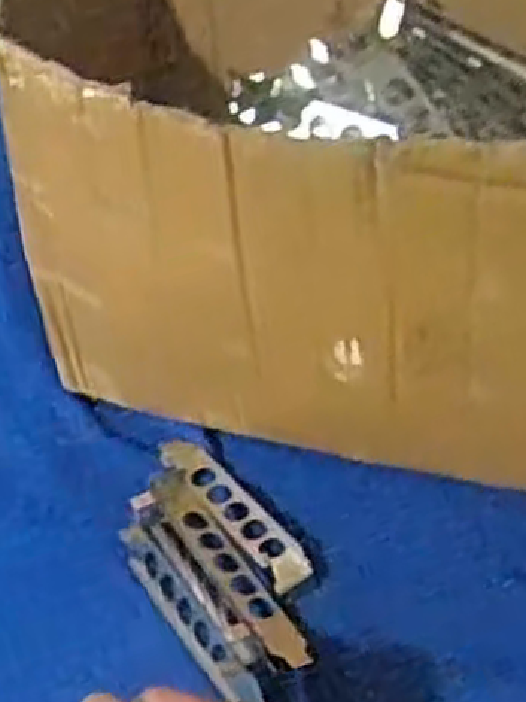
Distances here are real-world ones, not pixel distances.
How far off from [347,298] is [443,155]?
0.083 metres

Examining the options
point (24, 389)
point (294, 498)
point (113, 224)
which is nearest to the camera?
point (113, 224)

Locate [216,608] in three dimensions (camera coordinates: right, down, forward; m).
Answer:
(-0.021, 0.114, 0.518)

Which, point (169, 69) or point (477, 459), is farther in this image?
point (169, 69)

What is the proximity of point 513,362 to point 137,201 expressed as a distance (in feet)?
0.555

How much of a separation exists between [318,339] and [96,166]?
11.6 centimetres

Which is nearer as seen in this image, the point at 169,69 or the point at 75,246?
the point at 75,246

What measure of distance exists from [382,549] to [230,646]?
90 mm

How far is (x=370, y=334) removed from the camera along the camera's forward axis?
0.515 meters

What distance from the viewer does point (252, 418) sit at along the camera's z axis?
0.575m

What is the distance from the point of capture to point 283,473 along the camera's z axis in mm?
580

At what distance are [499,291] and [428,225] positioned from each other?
41 millimetres

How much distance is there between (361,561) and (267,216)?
0.170 m

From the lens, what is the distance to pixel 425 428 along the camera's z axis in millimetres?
547

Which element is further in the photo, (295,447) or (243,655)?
(295,447)

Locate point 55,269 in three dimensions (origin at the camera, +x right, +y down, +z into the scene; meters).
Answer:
(-0.094, -0.036, 0.562)

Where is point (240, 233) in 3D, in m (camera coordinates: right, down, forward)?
(-0.008, -0.046, 0.486)

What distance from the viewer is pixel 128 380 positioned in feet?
1.978

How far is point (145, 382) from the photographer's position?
1.959 feet

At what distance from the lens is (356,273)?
49.0cm

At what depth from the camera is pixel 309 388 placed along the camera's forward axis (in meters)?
0.549

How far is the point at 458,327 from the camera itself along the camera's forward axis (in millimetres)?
496

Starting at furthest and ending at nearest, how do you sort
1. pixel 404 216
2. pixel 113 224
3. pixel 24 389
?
pixel 24 389 > pixel 113 224 > pixel 404 216
